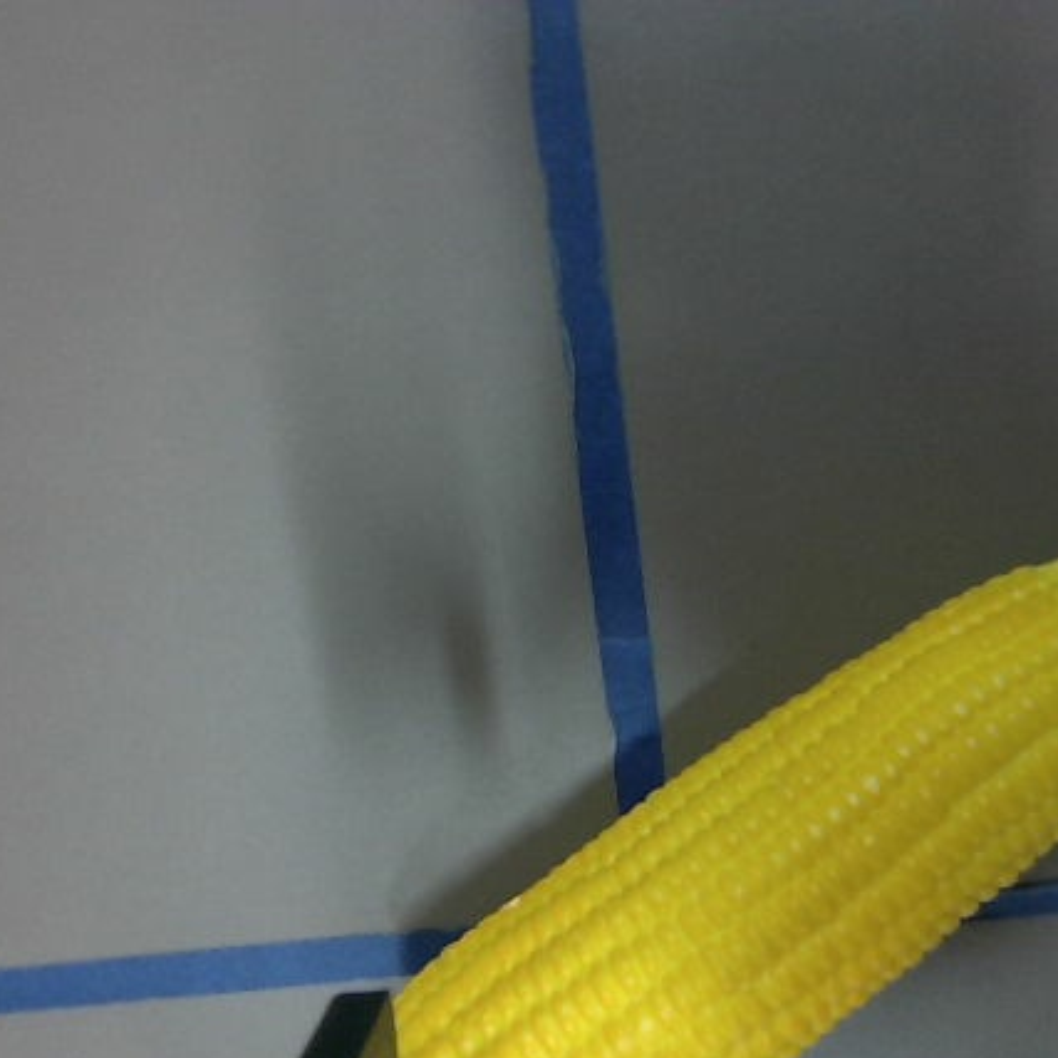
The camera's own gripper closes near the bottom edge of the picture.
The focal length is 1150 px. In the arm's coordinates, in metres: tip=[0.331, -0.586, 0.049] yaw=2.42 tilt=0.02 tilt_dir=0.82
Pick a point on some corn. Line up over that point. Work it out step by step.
Corn: at (717, 930)
Going straight down, the gripper lands at: (727, 941)
Offset right in the image ≈ -0.002 m
Offset up in the image ≈ 0.001 m
Image right, in the arm's axes = (cos(yaw), sin(yaw)) = (cos(2.42), sin(2.42)) = (-0.751, 0.661)
Image up, in the arm's axes = (-sin(yaw), cos(yaw)) = (-0.661, -0.751)
Move = offset right × image right + offset up × image up = -0.002 × (-0.751, 0.661) + 0.001 × (-0.661, -0.751) = (0.001, -0.002) m
New position = tip + move = (0.331, -0.586) + (0.001, -0.002) = (0.332, -0.588) m
Distance to move = √(0.001² + (-0.002)²) = 0.002 m
Lined up before the move (within 0.02 m)? 0.002 < 0.02, so yes
